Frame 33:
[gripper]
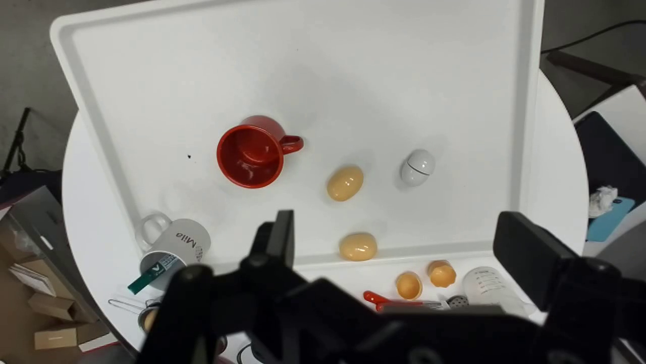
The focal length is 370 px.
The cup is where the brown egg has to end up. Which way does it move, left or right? left
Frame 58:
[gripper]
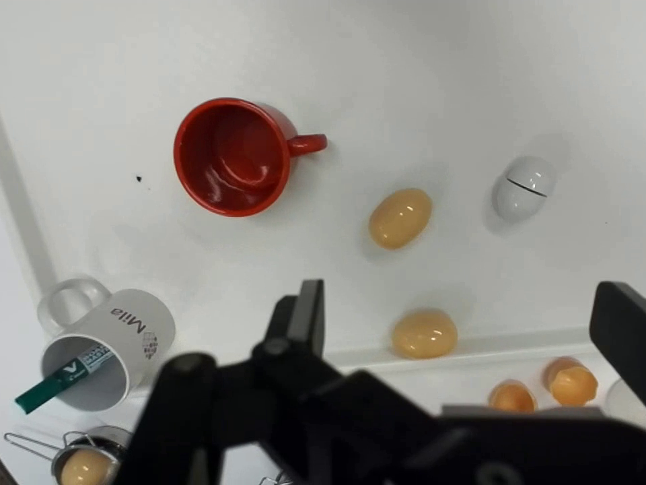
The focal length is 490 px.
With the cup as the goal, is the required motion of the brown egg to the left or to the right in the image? left
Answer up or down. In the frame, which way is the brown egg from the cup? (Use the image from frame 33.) up
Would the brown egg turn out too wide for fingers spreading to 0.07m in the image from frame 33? nope
